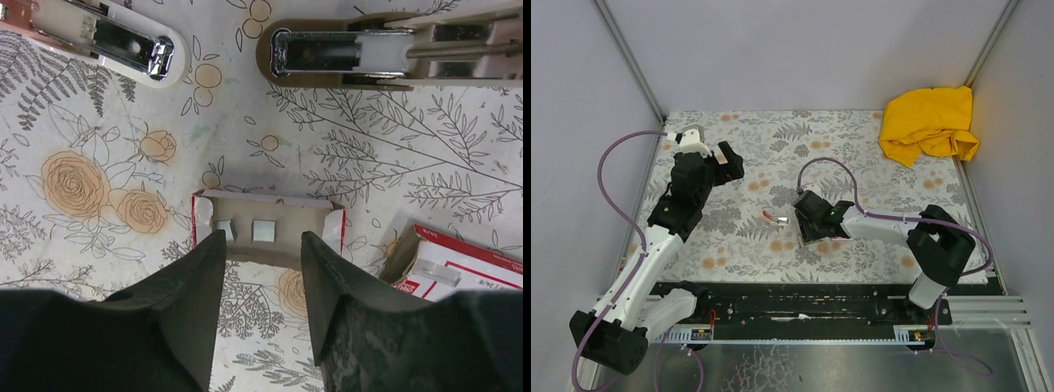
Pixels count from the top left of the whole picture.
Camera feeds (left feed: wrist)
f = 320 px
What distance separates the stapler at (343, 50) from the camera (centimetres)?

12.5

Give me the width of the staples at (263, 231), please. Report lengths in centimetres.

1.2

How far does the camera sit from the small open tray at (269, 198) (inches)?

6.4

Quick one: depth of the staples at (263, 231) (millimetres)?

173

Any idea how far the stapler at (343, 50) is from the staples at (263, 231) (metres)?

0.095

